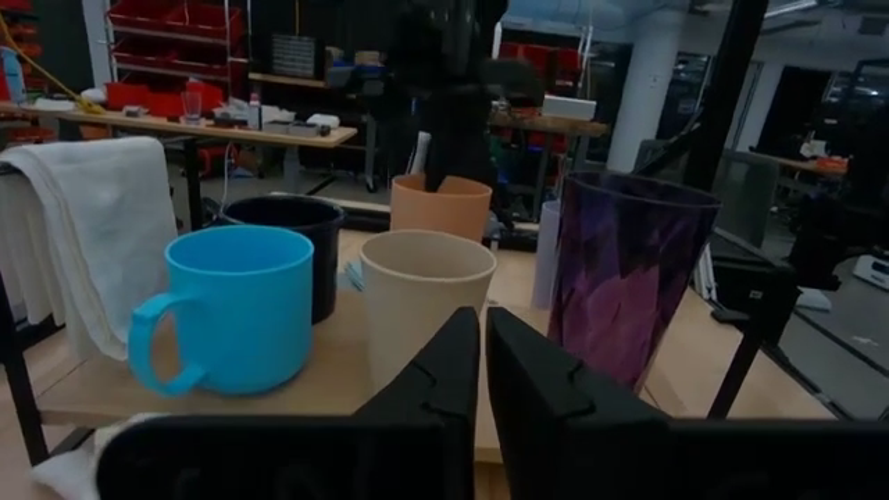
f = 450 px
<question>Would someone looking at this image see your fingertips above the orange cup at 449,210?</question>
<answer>No.</answer>
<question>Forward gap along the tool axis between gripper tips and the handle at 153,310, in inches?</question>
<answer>Approx. 4.3 inches.</answer>
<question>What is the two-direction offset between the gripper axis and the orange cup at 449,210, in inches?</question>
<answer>It's 0.4 inches to the left and 1.1 inches down.</answer>
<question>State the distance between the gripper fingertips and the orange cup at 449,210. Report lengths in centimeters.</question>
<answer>Distance is 22.9 centimeters.</answer>
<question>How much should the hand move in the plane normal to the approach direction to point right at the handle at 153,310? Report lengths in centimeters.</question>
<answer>The in-plane displacement from the gripper axis to the handle at 153,310 amounts to 16.3 centimeters to the left and 5.1 centimeters down.</answer>
